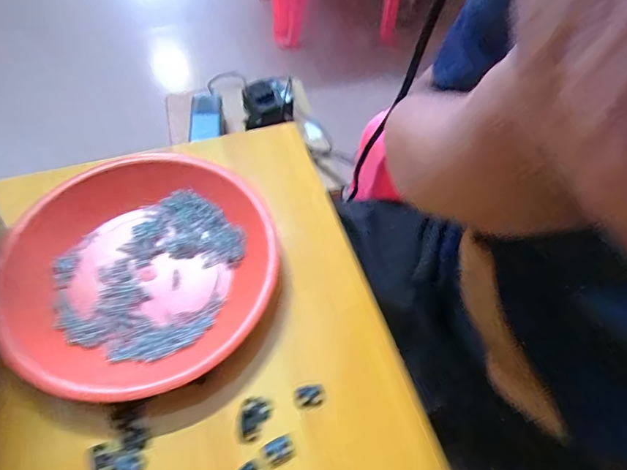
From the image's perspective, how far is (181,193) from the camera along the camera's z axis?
0.357m

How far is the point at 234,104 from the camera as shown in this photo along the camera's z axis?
81.4cm

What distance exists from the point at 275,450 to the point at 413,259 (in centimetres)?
21.1

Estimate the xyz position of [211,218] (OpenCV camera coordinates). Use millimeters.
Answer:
(-83, -14, 351)

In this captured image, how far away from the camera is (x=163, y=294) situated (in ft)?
1.043

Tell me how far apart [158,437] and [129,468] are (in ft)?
0.074

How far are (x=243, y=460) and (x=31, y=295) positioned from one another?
7.44 inches

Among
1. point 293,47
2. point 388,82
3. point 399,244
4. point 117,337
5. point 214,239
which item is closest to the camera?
point 117,337

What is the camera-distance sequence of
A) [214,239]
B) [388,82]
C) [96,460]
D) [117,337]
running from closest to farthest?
[96,460]
[117,337]
[214,239]
[388,82]

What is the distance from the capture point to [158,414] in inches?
10.79

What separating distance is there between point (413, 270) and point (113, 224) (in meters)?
0.262

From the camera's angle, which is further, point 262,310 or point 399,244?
point 399,244

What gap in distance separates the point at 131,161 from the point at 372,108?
0.868 m

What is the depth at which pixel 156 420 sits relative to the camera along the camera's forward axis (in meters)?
0.272

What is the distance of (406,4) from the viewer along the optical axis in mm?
1403

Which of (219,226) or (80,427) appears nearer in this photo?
(80,427)

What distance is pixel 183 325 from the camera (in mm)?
303

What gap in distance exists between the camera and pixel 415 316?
1.224 ft

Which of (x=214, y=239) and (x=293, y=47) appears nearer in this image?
(x=214, y=239)

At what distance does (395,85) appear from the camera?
1.115 metres

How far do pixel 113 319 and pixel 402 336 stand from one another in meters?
0.228

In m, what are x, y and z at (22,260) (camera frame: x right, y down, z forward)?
(-0.212, 0.019, 0.311)

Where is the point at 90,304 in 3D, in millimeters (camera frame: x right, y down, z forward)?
(-161, 50, 308)
